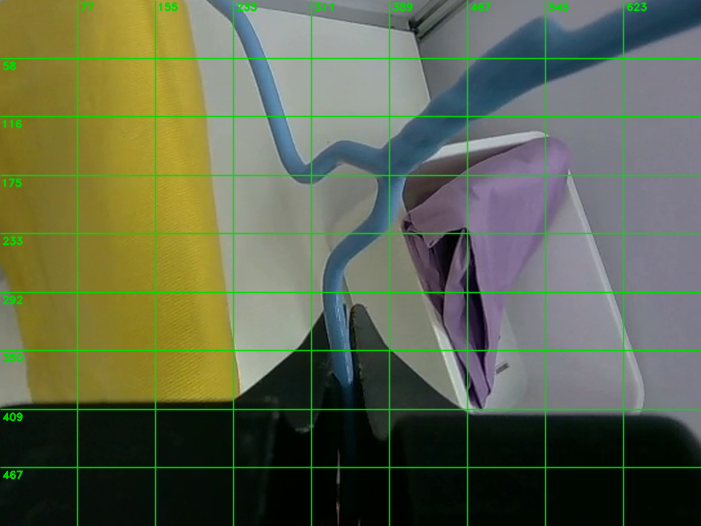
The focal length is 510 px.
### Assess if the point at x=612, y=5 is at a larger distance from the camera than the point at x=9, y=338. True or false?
true

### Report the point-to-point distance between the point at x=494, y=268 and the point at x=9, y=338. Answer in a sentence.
I get 43 centimetres.

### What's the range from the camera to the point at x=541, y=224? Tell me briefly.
57 centimetres from the camera.

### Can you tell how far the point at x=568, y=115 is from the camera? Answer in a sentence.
The depth is 63 centimetres.

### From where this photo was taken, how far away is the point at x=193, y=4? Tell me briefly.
Estimated at 57 centimetres.

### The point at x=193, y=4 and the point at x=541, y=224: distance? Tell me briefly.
About 47 centimetres apart.

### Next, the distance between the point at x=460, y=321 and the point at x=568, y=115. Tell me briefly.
About 35 centimetres.

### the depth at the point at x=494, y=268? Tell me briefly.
Looks like 47 centimetres.

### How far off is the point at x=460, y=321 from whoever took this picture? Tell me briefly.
43 centimetres or so.

